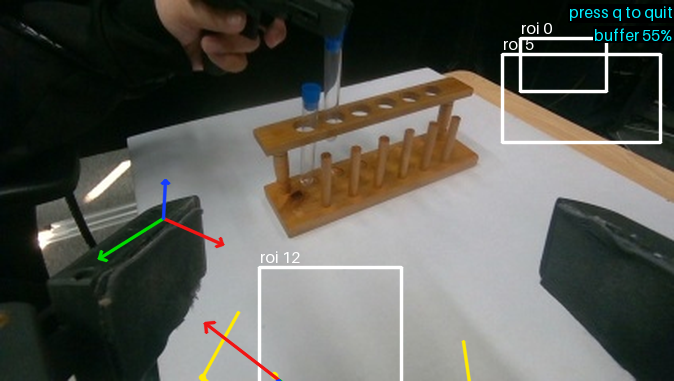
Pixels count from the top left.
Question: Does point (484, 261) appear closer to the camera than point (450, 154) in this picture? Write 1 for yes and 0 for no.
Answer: 1

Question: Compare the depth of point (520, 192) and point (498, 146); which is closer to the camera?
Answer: point (520, 192)

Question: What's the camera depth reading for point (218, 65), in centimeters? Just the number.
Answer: 32.2

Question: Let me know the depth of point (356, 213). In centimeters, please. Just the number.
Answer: 35.1

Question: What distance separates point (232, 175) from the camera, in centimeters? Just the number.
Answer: 39.9

